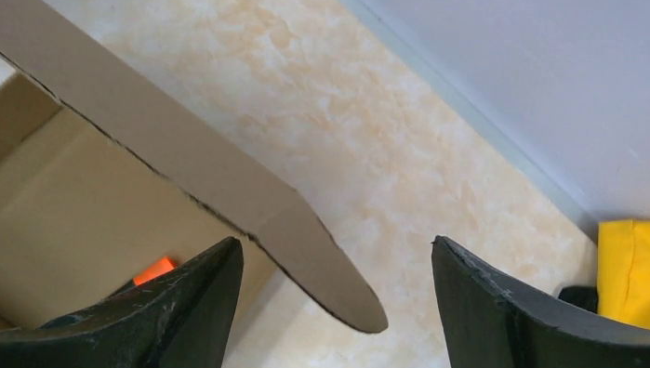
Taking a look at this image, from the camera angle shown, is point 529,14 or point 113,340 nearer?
point 113,340

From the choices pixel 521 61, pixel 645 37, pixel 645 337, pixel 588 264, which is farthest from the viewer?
pixel 588 264

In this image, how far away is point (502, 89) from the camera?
41.3cm

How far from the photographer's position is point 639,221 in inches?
15.30

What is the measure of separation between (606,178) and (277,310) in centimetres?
35.4

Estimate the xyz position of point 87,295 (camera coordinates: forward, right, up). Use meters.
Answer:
(0.355, -0.204, -0.097)

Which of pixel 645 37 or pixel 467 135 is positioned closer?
pixel 645 37

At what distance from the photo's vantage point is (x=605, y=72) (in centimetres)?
31.2

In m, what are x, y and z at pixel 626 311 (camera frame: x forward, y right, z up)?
(0.357, 0.284, -0.120)

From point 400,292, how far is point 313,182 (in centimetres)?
13.7

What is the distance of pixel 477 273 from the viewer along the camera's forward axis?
4.14 inches

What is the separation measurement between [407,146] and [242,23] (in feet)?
0.721

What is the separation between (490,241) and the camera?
16.04 inches

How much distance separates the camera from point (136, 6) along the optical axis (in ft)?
1.400

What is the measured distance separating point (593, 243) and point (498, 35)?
0.249 m

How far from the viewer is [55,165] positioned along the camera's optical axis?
37.9cm

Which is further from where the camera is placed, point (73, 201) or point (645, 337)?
point (73, 201)

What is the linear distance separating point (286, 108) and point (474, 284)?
0.341 meters

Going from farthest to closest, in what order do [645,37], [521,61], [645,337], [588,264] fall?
[588,264], [521,61], [645,37], [645,337]

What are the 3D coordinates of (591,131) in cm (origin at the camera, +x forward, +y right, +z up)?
(36.4, 25.2, 5.0)

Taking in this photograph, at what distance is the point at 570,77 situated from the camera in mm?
340

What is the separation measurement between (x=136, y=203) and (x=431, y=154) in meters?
0.295

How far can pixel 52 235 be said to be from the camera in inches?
14.35
